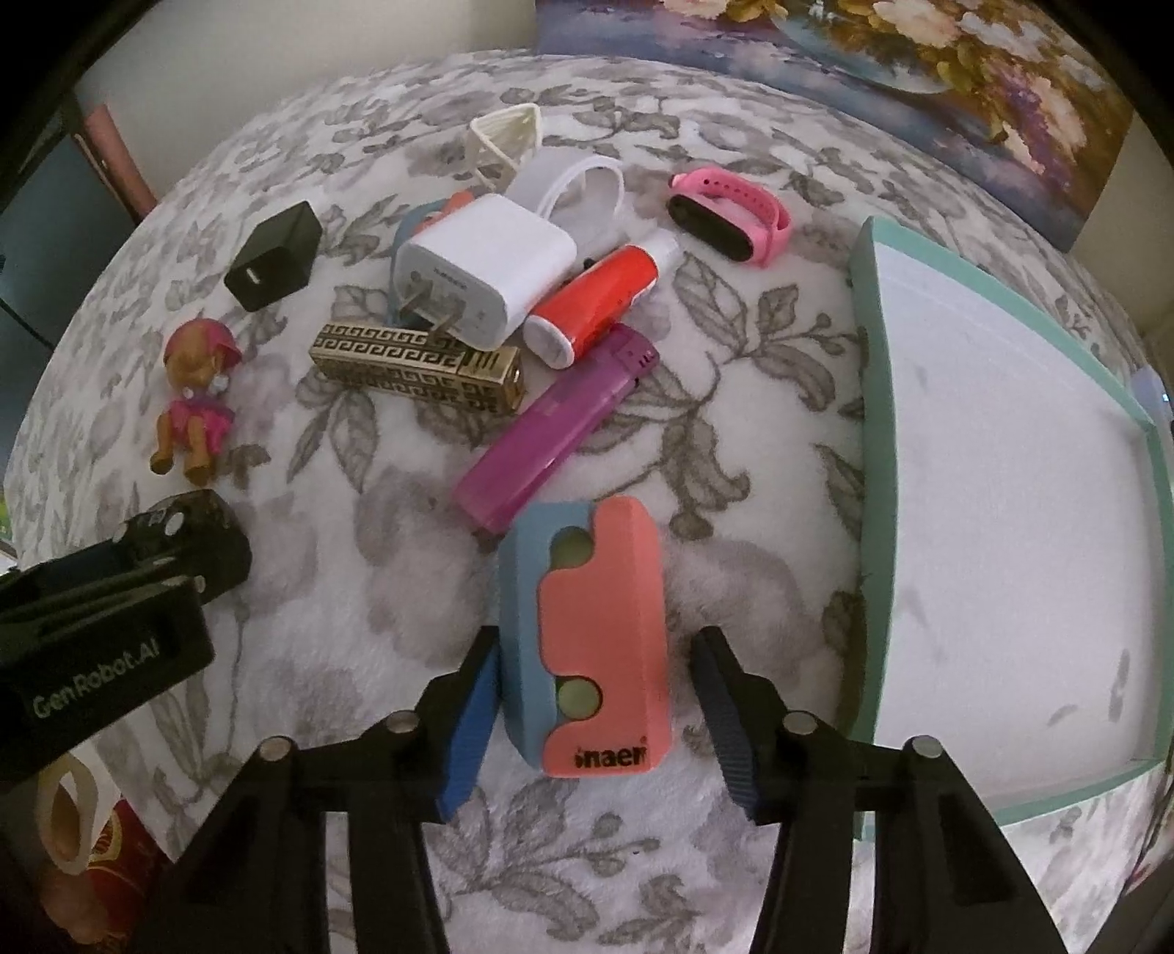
**Question:** Distance, the purple lighter at column 557, row 425 to the white plug at column 483, row 271 (cm)? Answer in JSON.
**Answer:** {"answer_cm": 5.1}

**Question:** How far apart are the teal-rimmed white tray at column 877, row 470 and the gold patterned box at column 417, row 362 in real space, point to point (cm)? Answer in JSON.
**Answer:** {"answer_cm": 14.7}

**Question:** What's the purple lighter's width (cm)? Answer in JSON.
**Answer:** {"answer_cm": 2.0}

**Question:** Between the white stand and the white plug, which is further from where the shot was taken? Answer in JSON.
**Answer:** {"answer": "white stand"}

